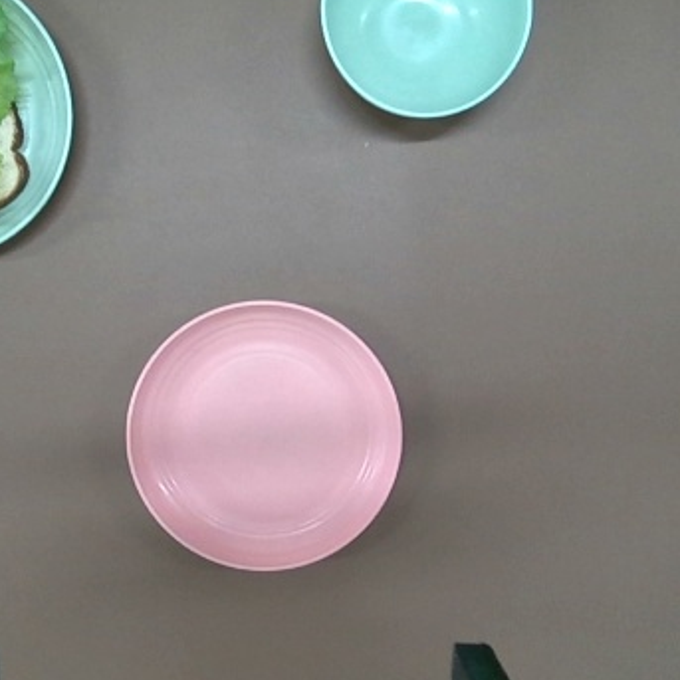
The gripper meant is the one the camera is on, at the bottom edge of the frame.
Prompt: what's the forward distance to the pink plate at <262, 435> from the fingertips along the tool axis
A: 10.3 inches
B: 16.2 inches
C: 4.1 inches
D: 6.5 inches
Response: B

